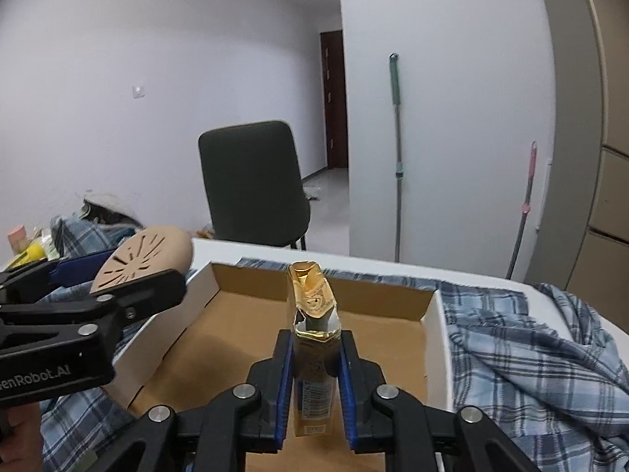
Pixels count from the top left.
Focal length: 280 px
Prompt: With the cardboard box near [199, 349] as the goal, is the required motion of the gold packet near [312, 304] to the left or to the right in the image?
Response: left

Prompt: Can you confirm whether the gold packet near [312, 304] is wider than 30 millimetres? Return a boolean.
Response: false

Prompt: What is the depth of the cardboard box near [199, 349] relative to the gold packet near [312, 304], as seen from the camera: closer or farther?
Response: farther

